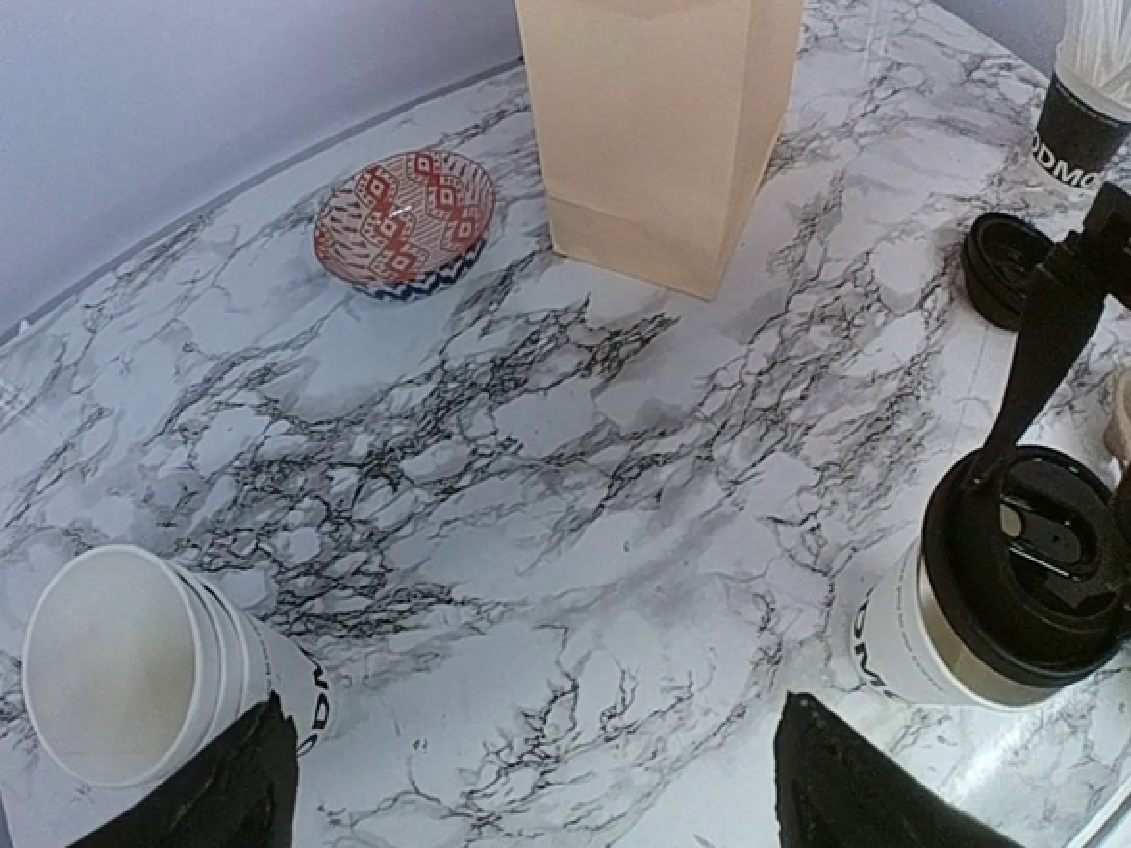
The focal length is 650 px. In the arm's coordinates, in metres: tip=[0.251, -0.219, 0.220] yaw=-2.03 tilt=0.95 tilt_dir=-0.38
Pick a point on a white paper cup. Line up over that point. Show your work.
White paper cup: at (910, 654)
Spot straight below the gripper: (587, 740)
Error right in the image: about 0.121 m
Error up in the image: about 0.016 m
Image right, in the arm's axes = (cos(yaw), sin(yaw)) = (cos(-2.03), sin(-2.03)) = (-0.443, -0.896)
Image up, in the arm's axes = (-sin(yaw), cos(yaw)) = (0.896, -0.443)
Move = error right * image right + error up * image up = 0.121 * (-0.443, -0.896) + 0.016 * (0.896, -0.443) = (-0.039, -0.116) m
Target = tip + move = (0.251, -0.219) + (-0.039, -0.116) = (0.212, -0.335) m
Distance to move = sqrt((-0.039)^2 + (-0.116)^2) = 0.122 m
Lined up before moving (within 0.02 m)? 0.122 >= 0.02, so no
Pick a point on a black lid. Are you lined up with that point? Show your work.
Black lid: at (1005, 247)
Spot straight below the gripper: (587, 740)
Error right in the image: about 0.306 m
Error up in the image: about 0.264 m
Image right, in the arm's axes = (cos(yaw), sin(yaw)) = (cos(-2.03), sin(-2.03)) = (-0.443, -0.896)
Image up, in the arm's axes = (-sin(yaw), cos(yaw)) = (0.896, -0.443)
Move = error right * image right + error up * image up = 0.306 * (-0.443, -0.896) + 0.264 * (0.896, -0.443) = (0.101, -0.391) m
Target = tip + move = (0.251, -0.219) + (0.101, -0.391) = (0.352, -0.610) m
Distance to move = sqrt(0.101^2 + (-0.391)^2) = 0.404 m
Lined up (within 0.02 m)? 0.404 >= 0.02, so no
